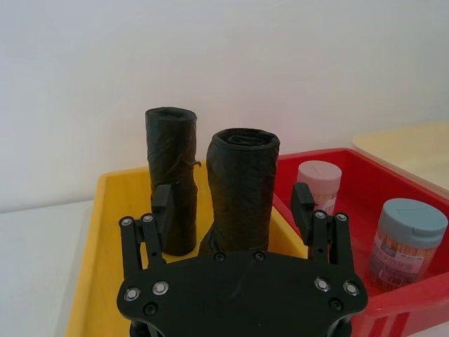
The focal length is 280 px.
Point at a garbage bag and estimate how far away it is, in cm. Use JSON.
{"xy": [170, 126], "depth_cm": 26.0}
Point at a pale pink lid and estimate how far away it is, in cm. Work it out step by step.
Location: (321, 175)
Edge pixels: (297, 176), (340, 178)
Span in pixels = √((340 − 297)² + (178 − 176)²) = 43 px
True span ≈ 5.1 cm
Depth = focal length × true span ÷ span in pixels = 280 × 5.1 ÷ 43 = 33.2 cm
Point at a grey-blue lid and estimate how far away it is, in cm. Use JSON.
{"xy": [412, 222], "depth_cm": 24.8}
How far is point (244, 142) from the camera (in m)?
0.210
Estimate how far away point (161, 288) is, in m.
0.114
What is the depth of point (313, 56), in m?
0.458
